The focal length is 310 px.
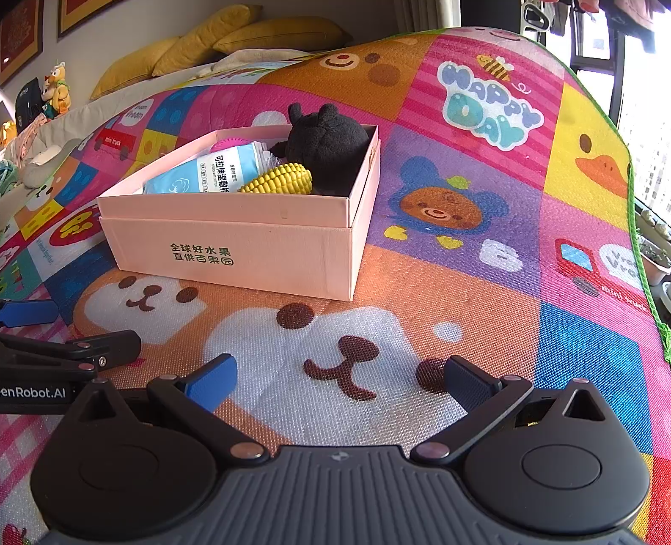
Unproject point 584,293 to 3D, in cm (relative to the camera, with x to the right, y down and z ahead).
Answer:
(19.7, 1.4, 19.3)

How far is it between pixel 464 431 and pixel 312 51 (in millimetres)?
1035

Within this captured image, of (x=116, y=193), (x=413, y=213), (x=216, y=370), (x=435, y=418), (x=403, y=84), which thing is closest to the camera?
(x=216, y=370)

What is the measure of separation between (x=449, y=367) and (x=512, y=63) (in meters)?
0.419

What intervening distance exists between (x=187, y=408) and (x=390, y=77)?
0.387 m

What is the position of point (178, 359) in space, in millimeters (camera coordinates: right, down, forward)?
(-87, 47, 155)

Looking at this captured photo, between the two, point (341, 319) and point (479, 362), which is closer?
point (479, 362)

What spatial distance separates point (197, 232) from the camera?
0.586 feet

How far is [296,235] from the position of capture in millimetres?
164

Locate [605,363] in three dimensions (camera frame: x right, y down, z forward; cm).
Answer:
(17.1, 5.6, 13.9)

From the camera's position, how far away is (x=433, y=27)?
520 mm

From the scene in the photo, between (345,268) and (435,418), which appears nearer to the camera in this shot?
(435,418)

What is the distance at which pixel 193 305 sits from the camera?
0.190 metres

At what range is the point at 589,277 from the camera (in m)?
0.210

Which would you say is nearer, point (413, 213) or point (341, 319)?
point (341, 319)

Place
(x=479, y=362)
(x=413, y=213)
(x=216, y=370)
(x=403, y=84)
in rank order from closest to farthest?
(x=216, y=370), (x=479, y=362), (x=413, y=213), (x=403, y=84)

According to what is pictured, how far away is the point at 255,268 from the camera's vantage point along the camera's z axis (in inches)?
7.29

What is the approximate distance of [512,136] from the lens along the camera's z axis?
31.4cm

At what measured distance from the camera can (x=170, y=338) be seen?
0.167 m

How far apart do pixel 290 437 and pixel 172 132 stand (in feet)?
1.480

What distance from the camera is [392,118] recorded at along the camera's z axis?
32.8 cm

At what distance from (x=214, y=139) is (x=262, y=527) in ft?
1.198

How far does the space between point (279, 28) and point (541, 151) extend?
880 millimetres
